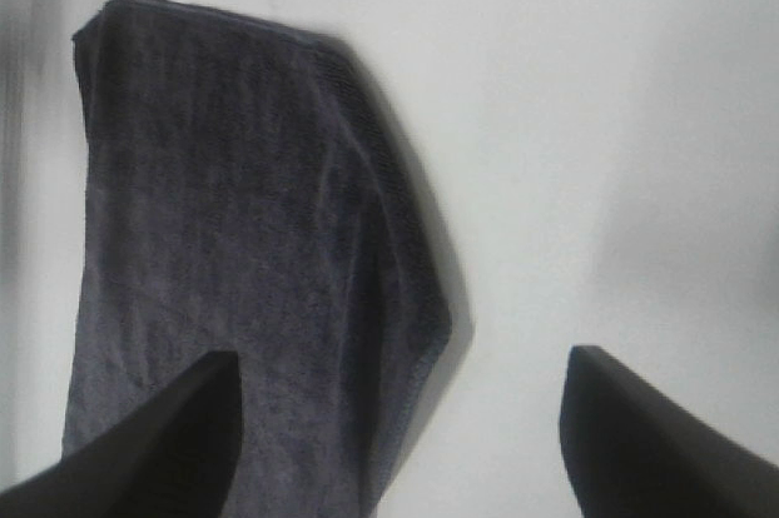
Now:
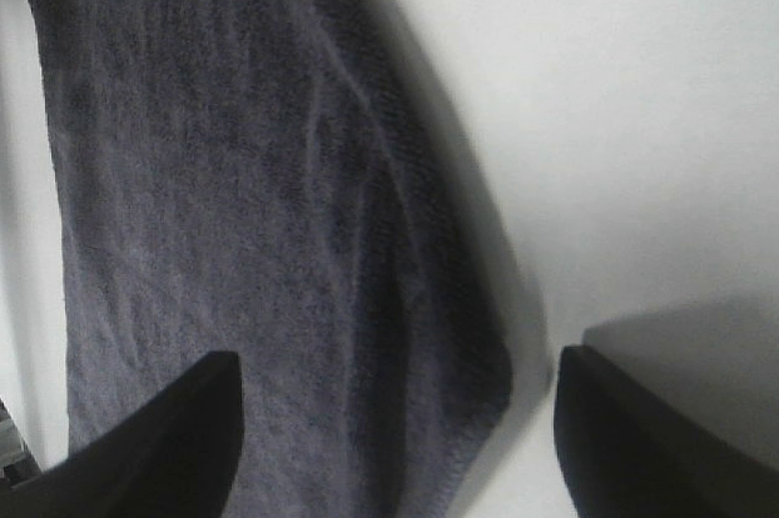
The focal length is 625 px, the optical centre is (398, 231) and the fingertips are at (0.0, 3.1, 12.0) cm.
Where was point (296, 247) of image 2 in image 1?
[304, 262]
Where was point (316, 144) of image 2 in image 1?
[326, 188]
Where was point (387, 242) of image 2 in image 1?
[374, 248]
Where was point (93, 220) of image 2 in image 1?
[118, 260]
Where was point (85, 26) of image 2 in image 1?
[133, 107]
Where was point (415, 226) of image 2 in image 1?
[395, 233]
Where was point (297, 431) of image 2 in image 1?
[294, 405]
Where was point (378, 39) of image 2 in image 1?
[377, 122]
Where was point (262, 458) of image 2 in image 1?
[261, 437]
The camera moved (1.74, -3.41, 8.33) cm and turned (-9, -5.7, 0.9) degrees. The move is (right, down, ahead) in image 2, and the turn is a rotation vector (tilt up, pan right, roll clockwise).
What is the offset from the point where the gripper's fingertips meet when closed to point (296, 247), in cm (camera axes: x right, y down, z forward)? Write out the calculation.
Same point in image 1: (304, 262)
Lens distortion: small
Without the rotation = (304, 262) rotated by (9, 5.7, -0.9) degrees = (366, 165)
Disparity in y = 165 - 247 = -82 px
Pixels from centre = 165 - 231 = -66 px
Depth = (focal length × move down - pixels from centre × move ahead) / disparity = (625 × (-3.41) - (-66) × 8.33) / (-82) = (-2131.25 - (-549.78)) / (-82) = -1581.47 / (-82) = 19.3 cm
Right of the camera = (x - centre x) × depth / focal length = (296 - 398) × 19.3 / 625 = -3.1 cm
Down from the camera = (y - centre y) × depth / focal length = (247 - 231) × 19.3 / 625 = 0.5 cm
Offset = (right, down, depth) - fingertips = (-3.1, 0.5, 19.3) - (0.0, 3.1, 12.0) = (-3.1, -2.6, 7.3) cm
Between the fingers? no
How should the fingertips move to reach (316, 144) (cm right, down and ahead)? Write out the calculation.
Same point in image 1: (326, 188)
Lens distortion: small
Without the rotation = (326, 188) rotated by (9, 5.7, -0.9) degrees = (386, 89)
Disparity in x = 386 - 316 = 70 px
Pixels from centre = 386 - 398 = -12 px
Depth = (focal length × move right - pixels from centre × move ahead) / disparity = (625 × 1.74 - (-12) × 8.33) / 70 = (1087.5 - (-99.96)) / 70 = 1187.46 / 70 = 17.0 cm
Right of the camera = (x - centre x) × depth / focal length = (316 - 398) × 17.0 / 625 = -2.2 cm
Down from the camera = (y - centre y) × depth / focal length = (144 - 231) × 17.0 / 625 = -2.4 cm
Offset = (right, down, depth) - fingertips = (-2.2, -2.4, 17.0) - (0.0, 3.1, 12.0) = (-2.2, -5.5, 5.0) cm
Between the fingers? no
